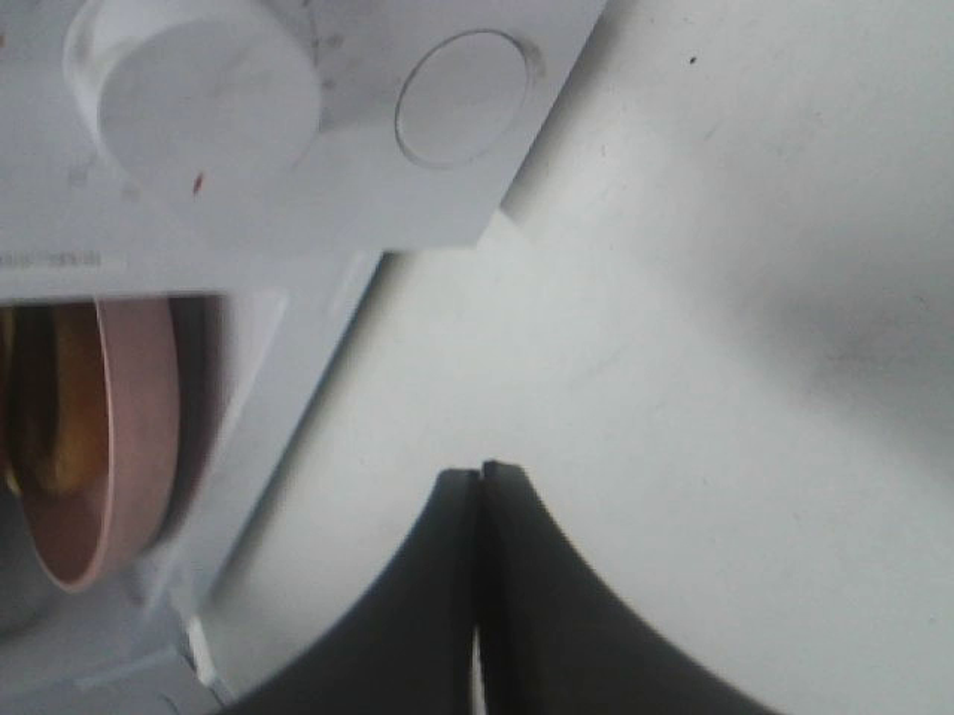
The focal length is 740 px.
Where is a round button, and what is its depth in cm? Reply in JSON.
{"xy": [461, 96], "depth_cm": 16.5}
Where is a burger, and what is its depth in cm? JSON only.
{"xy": [38, 402], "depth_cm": 33.6}
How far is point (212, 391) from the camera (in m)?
0.302
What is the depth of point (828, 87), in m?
0.153
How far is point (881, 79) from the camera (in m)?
0.145
